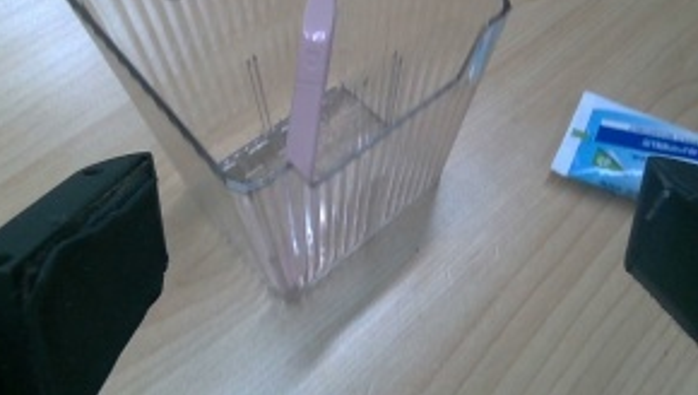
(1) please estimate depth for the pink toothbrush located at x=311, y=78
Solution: 0.186 m
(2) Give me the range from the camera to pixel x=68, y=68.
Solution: 0.290 m
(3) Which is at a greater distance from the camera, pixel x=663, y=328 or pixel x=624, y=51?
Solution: Pixel x=624, y=51
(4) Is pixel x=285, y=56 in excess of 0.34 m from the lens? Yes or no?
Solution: No
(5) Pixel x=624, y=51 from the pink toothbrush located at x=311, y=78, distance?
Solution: 0.213 m
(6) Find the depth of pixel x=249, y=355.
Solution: 0.215 m
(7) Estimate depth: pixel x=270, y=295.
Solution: 0.227 m
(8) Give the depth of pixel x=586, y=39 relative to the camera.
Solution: 0.304 m
